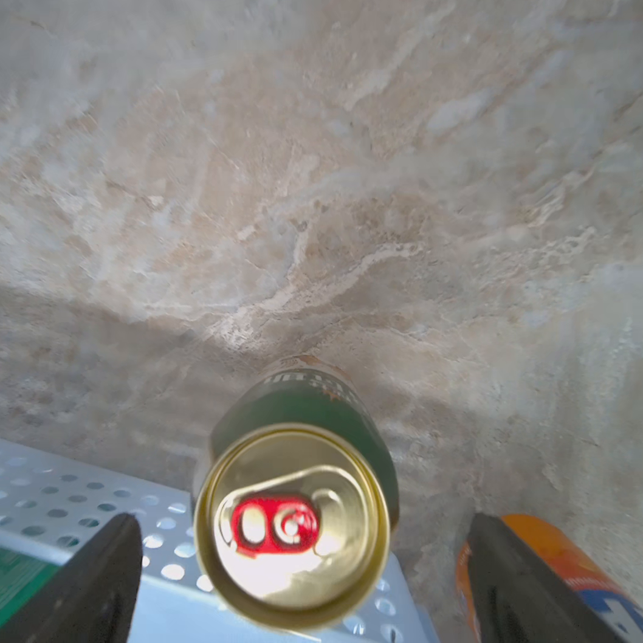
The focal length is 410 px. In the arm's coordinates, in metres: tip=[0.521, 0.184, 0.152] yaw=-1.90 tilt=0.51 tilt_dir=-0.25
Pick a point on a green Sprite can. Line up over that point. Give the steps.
Green Sprite can: pixel (295, 484)
Spot straight below the gripper: (309, 500)
Gap right in the image: about -0.004 m
Gap up in the image: about 0.004 m
Image right, in the arm's axes = (cos(yaw), sin(yaw)) = (cos(-1.90), sin(-1.90)) = (-0.323, -0.946)
Image up, in the arm's axes = (-sin(yaw), cos(yaw)) = (0.946, -0.323)
Move = gap right * image right + gap up * image up = -0.004 * (-0.323, -0.946) + 0.004 * (0.946, -0.323) = (0.005, 0.002) m
Goal = tip + move = (0.521, 0.184) + (0.005, 0.002) = (0.526, 0.186) m
Distance to move = sqrt(0.005^2 + 0.002^2) = 0.005 m
Lined up to begin with (within 0.02 m)? 0.005 < 0.02, so yes
